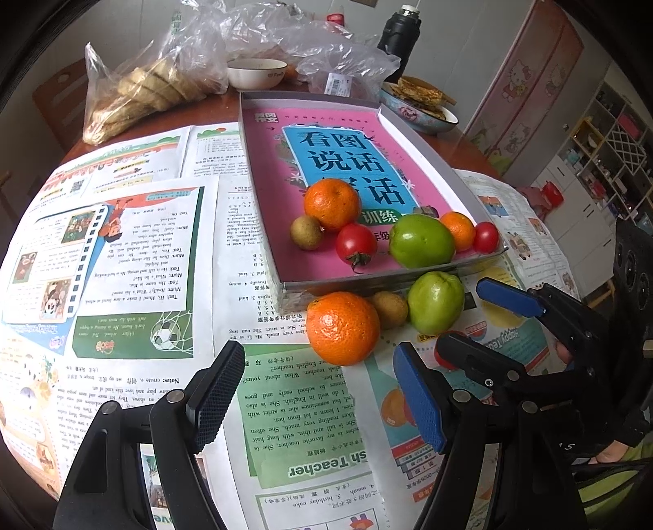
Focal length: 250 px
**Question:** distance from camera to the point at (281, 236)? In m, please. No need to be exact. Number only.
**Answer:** 0.18

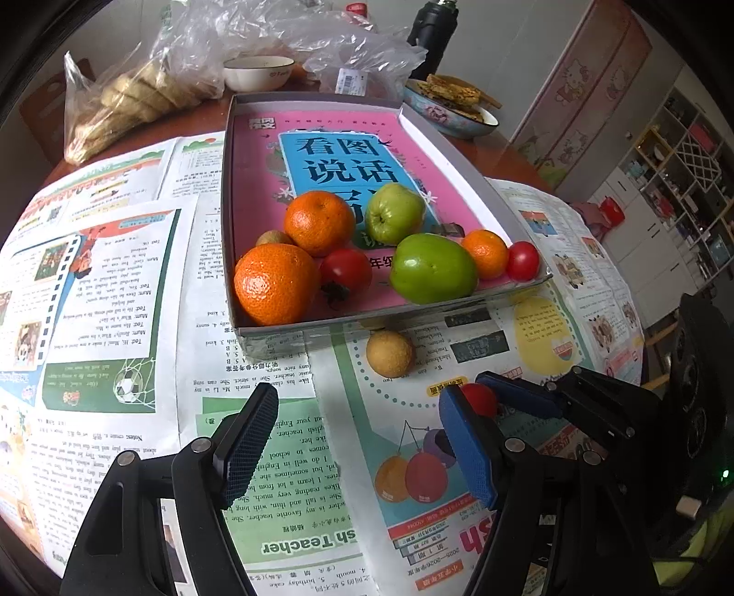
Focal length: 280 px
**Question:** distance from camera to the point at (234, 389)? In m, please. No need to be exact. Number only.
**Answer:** 0.13

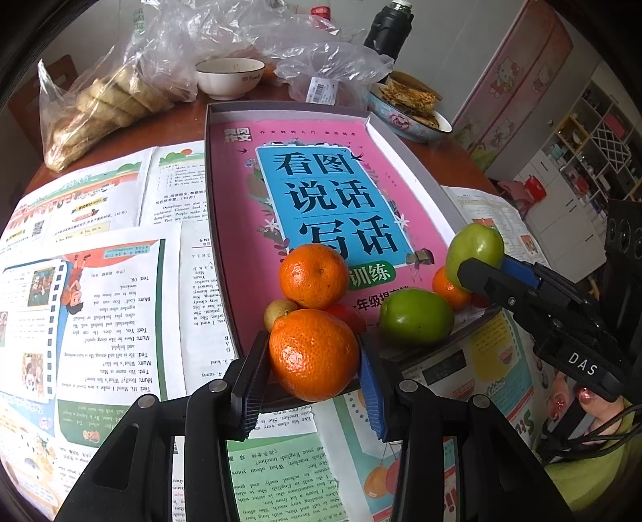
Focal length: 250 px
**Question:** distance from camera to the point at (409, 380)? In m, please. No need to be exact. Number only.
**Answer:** 0.08

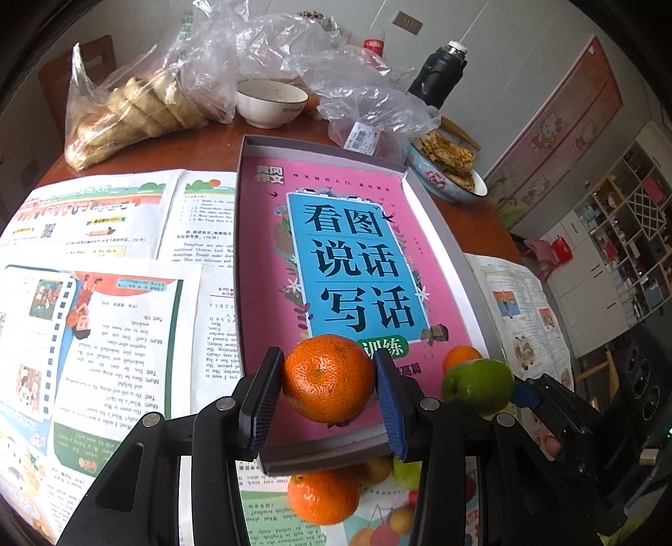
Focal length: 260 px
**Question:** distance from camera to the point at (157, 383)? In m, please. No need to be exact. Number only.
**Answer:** 0.13

